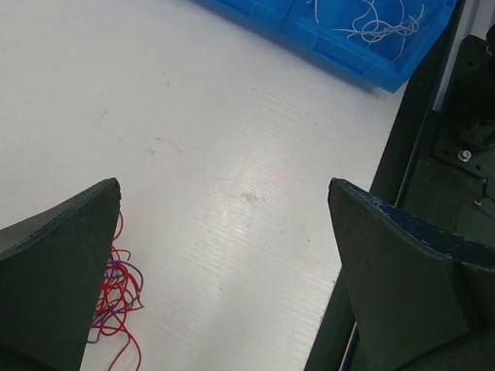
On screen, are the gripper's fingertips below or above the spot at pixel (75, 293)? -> above
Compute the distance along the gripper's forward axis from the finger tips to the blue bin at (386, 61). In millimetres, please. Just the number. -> 257
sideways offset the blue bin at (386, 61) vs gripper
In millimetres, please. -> right: 178
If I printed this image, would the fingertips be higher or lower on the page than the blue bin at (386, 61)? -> lower
